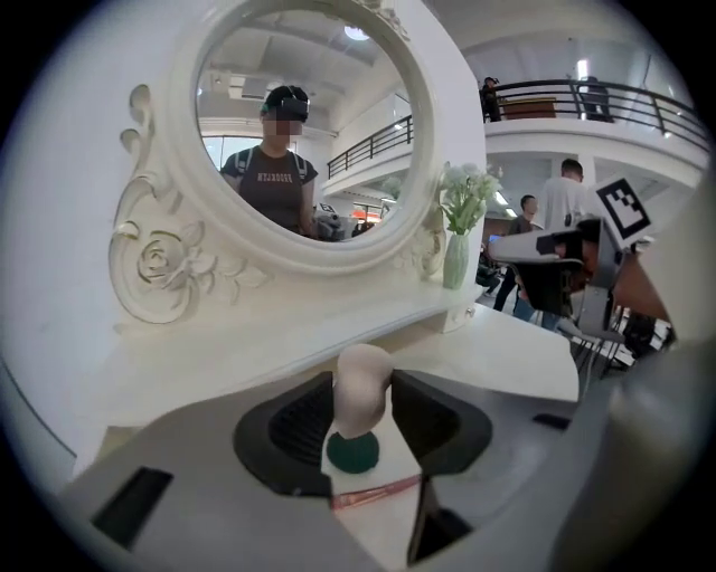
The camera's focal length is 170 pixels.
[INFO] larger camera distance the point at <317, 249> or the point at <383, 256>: point at <383, 256>
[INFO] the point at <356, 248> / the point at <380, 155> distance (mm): 4758
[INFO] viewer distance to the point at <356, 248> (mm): 273
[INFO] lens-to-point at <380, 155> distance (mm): 3664
